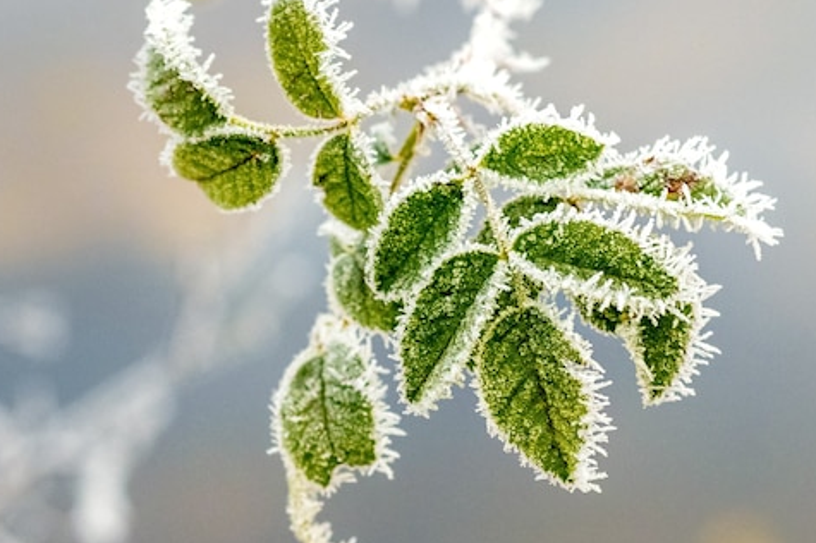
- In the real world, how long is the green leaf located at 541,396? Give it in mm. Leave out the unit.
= 28
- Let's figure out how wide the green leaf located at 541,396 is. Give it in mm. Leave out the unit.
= 15
